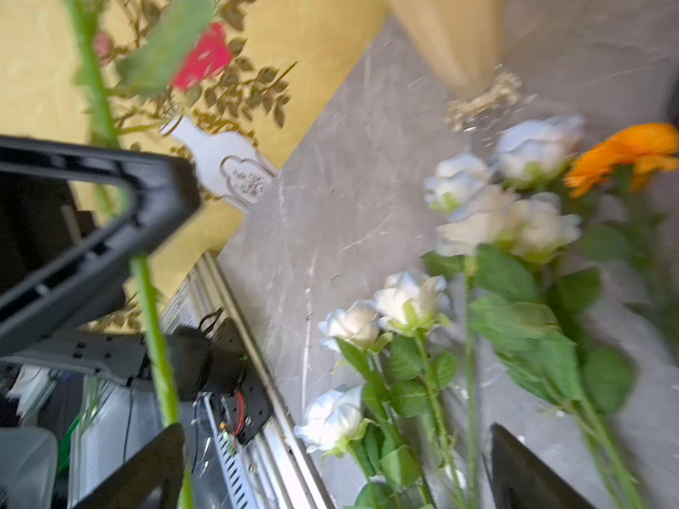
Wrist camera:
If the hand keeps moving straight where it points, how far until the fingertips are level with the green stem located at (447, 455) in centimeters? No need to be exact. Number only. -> 11
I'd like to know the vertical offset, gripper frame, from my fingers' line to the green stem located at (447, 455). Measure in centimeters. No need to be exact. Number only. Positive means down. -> 17
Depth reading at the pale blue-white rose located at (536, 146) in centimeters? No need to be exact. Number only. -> 28
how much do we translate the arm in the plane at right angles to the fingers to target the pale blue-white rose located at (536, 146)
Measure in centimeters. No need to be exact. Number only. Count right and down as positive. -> 19, -6
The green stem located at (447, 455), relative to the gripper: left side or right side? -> right
